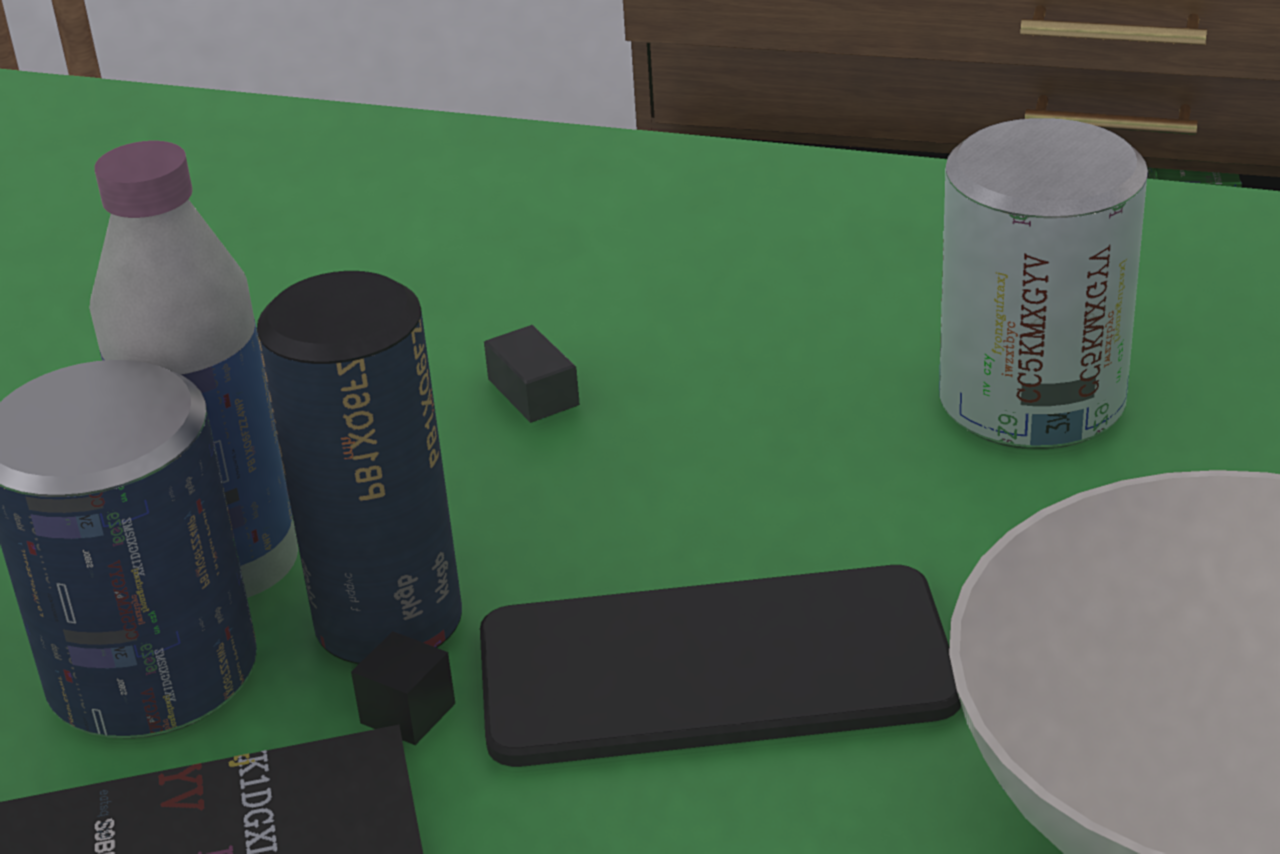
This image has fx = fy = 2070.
Taking depth into account, what's the distance between the bottle at (x=193, y=335) and the phone at (x=713, y=665)?
[A] 8 inches
[B] 2 inches
[C] 1 inch
[D] 4 inches
Answer:
[A] 8 inches
depth from camera for the bottle at (x=193, y=335)
[A] 54 inches
[B] 27 inches
[C] 107 inches
[D] 14 inches
Answer:
[B] 27 inches
Does the block at (x=404, y=686) or the spot at (x=1152, y=202) sit farther from the camera?
[A] the spot at (x=1152, y=202)
[B] the block at (x=404, y=686)
Answer:
[A] the spot at (x=1152, y=202)
Check which of the phone at (x=713, y=665) and the spot at (x=864, y=283) is farther from the camera.
[A] the phone at (x=713, y=665)
[B] the spot at (x=864, y=283)
Answer:
[B] the spot at (x=864, y=283)
What's the length of the vector from the can at (x=362, y=460) to the block at (x=404, y=686)?
[A] 3 inches
[B] 5 inches
[C] 8 inches
[D] 14 inches
Answer:
[A] 3 inches
What is the depth value of the can at (x=362, y=460)?
[A] 6 inches
[B] 12 inches
[C] 26 inches
Answer:
[C] 26 inches
The spot at (x=648, y=825) and the spot at (x=232, y=849): distance?
[A] 3 inches
[B] 10 inches
[C] 1 inch
[D] 5 inches
Answer:
[D] 5 inches
checking depth order, the spot at (x=1251, y=847) or the spot at (x=532, y=97) nearer the camera?
[A] the spot at (x=1251, y=847)
[B] the spot at (x=532, y=97)
Answer:
[A] the spot at (x=1251, y=847)
